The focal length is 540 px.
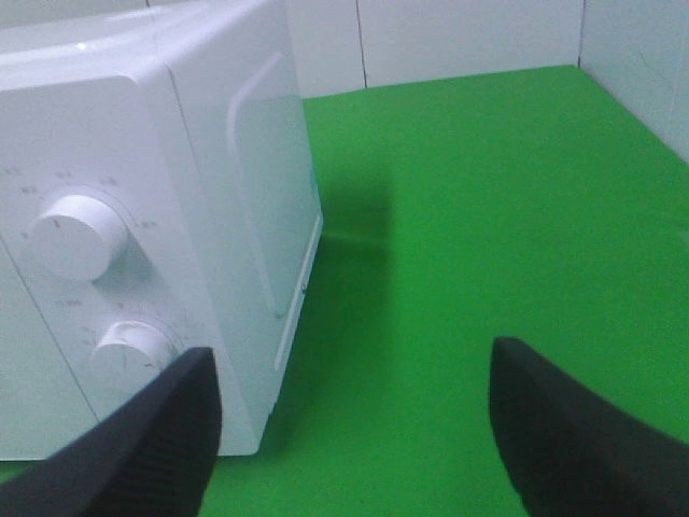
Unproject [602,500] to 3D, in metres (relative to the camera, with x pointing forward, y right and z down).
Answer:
(0.078, 0.037, 0.038)

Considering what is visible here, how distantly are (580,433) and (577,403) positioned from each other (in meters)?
0.012

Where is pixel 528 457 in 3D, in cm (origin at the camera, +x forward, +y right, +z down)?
(10.1, 3.4, 4.1)

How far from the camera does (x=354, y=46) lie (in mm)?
767

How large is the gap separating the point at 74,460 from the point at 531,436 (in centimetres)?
7.6

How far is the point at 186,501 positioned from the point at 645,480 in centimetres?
8.2

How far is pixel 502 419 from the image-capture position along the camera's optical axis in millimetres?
112

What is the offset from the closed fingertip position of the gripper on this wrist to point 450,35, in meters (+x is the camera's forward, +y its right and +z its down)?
(0.628, 0.145, -0.313)

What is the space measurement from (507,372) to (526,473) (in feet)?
0.065

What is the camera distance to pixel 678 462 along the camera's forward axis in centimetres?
8.0

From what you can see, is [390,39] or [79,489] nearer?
[79,489]

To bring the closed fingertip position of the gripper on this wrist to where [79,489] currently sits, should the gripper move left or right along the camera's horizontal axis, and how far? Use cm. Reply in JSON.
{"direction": "left", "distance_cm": 2.9}

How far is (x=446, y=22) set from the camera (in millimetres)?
740

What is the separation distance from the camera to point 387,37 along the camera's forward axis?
2.479 feet

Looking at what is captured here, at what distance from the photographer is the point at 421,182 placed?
528 mm

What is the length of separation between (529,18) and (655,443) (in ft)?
2.463

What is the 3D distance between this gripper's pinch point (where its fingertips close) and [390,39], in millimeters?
711

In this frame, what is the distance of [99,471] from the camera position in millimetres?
65

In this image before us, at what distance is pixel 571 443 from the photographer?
0.088m

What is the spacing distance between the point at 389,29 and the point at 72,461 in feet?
2.493

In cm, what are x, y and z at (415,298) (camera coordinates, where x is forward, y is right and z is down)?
(37.7, 4.9, 4.2)

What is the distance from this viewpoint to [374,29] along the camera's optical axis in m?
0.752
